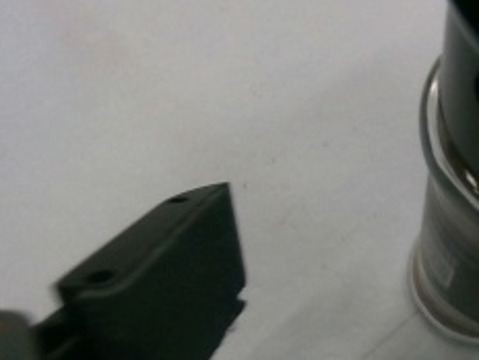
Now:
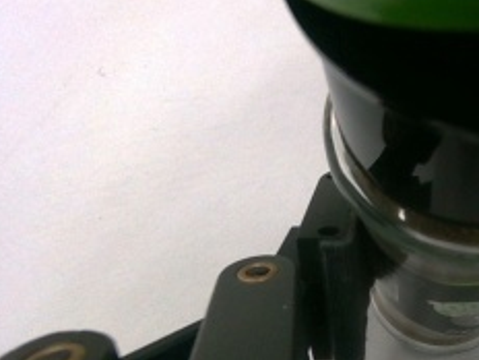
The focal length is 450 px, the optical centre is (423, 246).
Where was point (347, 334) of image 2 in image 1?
on the gripper
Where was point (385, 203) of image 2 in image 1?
on the gripper
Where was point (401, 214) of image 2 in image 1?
on the gripper
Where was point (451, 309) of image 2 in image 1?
on the gripper
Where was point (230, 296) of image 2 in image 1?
on the gripper
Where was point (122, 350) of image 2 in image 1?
out of view
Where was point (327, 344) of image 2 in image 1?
on the gripper
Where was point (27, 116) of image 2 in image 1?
out of view
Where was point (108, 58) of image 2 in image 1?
out of view
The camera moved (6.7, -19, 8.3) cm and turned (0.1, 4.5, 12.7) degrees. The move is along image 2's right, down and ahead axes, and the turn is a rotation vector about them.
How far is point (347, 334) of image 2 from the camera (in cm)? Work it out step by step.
In image 1: it moves with the camera, so can't triangulate
Depth by eye ≈ 7.1 cm
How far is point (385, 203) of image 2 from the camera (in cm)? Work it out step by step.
In image 1: it moves with the camera, so can't triangulate
Depth by eye ≈ 5.3 cm
